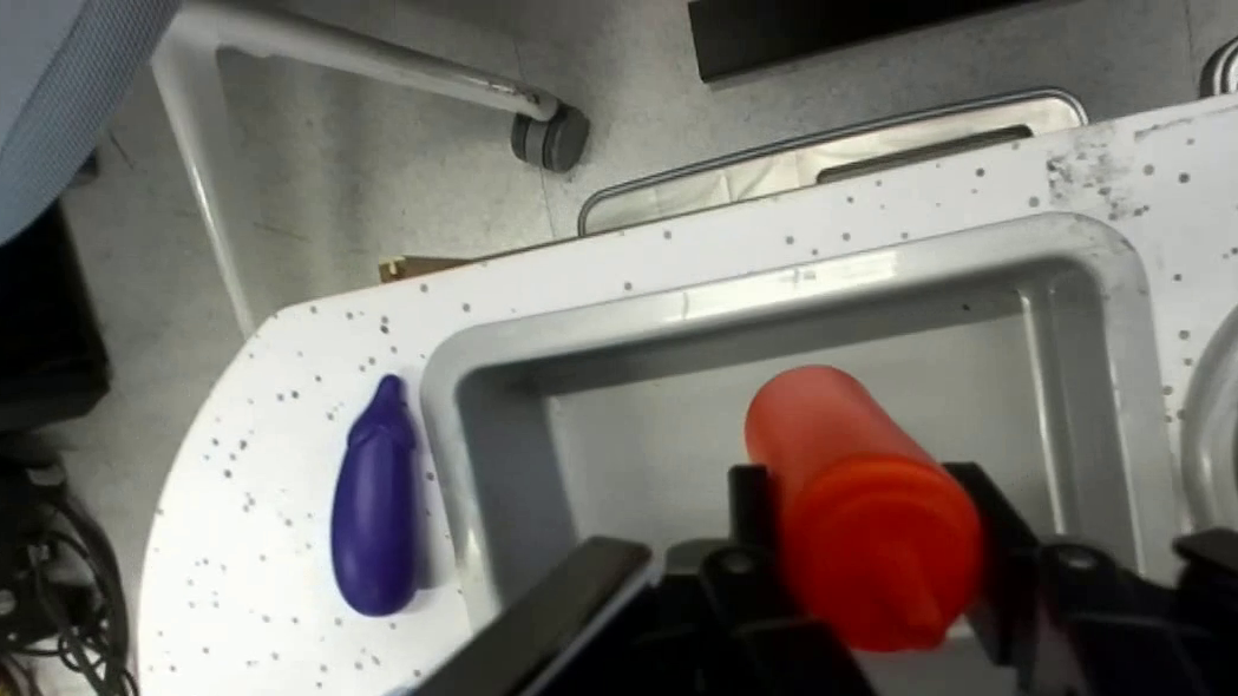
[request] If the arm reached for the image centre instead of the purple toy eggplant at (374, 546), which way would it be off from the purple toy eggplant at (374, 546), right or left?
[reply] Right.
[request] If air were blown at the purple toy eggplant at (374, 546) from the photo's middle outward, which way would the purple toy eggplant at (374, 546) be pushed, left or right?
[reply] Left.
